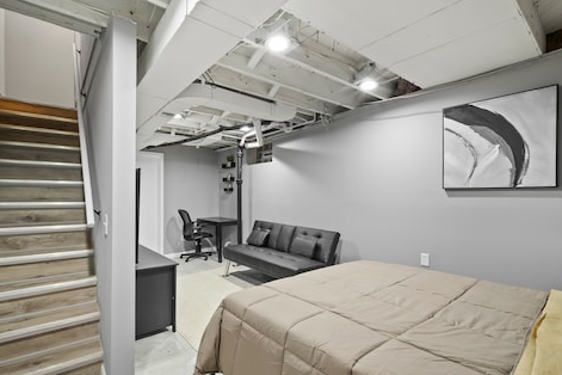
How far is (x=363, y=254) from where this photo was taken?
143 inches

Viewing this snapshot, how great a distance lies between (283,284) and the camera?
1.87 metres

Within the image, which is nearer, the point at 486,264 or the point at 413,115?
the point at 486,264

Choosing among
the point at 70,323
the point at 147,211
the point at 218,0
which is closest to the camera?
the point at 218,0

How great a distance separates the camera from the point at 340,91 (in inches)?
137

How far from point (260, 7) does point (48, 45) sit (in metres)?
5.35

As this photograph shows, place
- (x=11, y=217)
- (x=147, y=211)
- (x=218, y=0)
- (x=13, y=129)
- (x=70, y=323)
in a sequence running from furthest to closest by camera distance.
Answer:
(x=147, y=211), (x=13, y=129), (x=11, y=217), (x=70, y=323), (x=218, y=0)

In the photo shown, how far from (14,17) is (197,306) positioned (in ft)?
17.6

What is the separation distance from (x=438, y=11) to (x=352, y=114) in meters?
1.97

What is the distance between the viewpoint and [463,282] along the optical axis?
198cm

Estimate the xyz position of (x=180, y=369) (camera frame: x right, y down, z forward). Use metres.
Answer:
(-0.78, 1.42, 2.04)

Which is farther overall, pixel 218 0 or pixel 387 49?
pixel 387 49

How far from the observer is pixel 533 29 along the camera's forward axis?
2.08 metres

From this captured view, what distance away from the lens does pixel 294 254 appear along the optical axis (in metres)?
4.03

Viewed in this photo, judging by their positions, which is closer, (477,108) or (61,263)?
(61,263)

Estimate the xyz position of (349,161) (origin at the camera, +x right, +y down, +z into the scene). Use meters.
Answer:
(0.92, -0.33, 3.83)

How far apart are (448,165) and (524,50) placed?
1050mm

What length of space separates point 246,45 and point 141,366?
2.79 meters

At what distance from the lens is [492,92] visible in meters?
2.67

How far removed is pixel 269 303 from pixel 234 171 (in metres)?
4.99

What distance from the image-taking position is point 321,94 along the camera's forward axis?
10.9 ft

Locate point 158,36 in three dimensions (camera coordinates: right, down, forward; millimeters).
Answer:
(-867, -1048, 1991)

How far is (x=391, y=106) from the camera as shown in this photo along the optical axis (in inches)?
134
